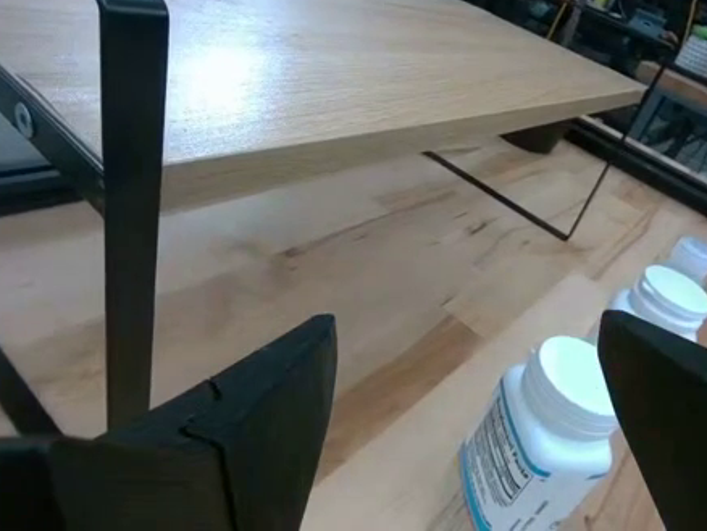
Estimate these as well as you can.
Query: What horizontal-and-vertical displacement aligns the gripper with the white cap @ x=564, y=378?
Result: right: 43 mm and down: 56 mm
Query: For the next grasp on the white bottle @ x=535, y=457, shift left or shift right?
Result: right
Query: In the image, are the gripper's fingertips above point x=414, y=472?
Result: yes
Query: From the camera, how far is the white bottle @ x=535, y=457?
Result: 194 mm
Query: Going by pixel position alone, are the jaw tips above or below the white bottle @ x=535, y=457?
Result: above
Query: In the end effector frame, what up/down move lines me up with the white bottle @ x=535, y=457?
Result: down: 85 mm
